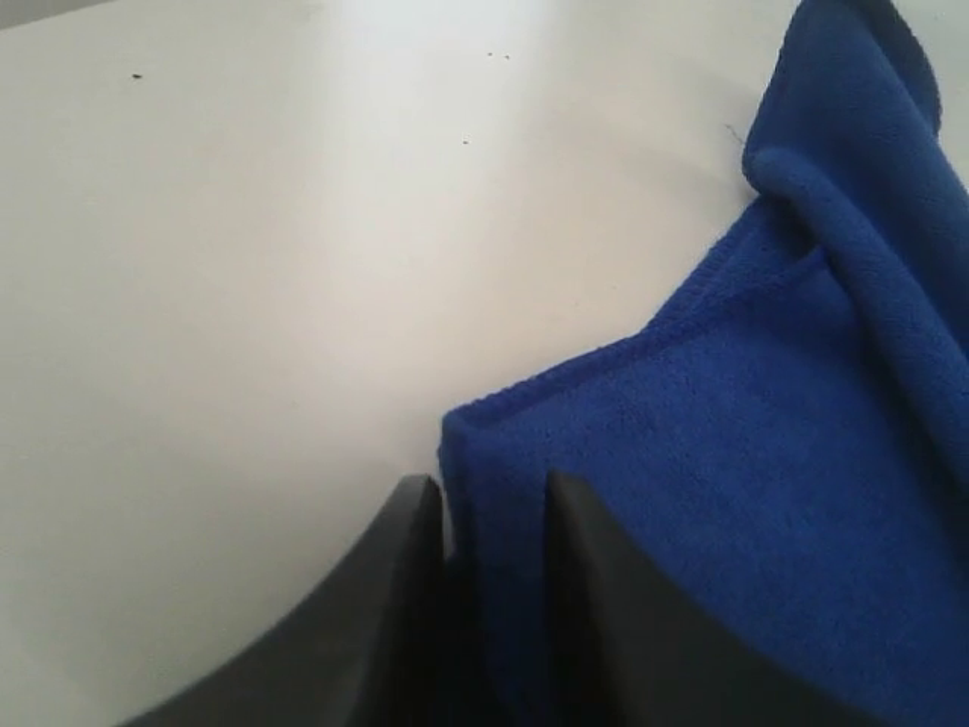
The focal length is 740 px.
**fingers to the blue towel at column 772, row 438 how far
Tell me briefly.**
Around 7.5 centimeters to the blue towel.

